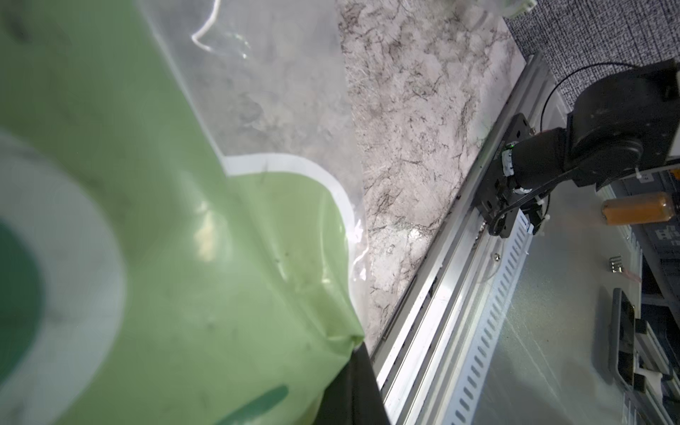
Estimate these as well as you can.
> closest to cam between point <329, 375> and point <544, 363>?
Point <329, 375>
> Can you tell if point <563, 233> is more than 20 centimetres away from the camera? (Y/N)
Y
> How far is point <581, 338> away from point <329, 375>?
51 centimetres
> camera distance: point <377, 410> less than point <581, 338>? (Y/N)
Y
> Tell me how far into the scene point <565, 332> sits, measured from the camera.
36 centimetres
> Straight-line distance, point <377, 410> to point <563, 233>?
50 centimetres
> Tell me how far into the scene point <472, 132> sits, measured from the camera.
31 centimetres
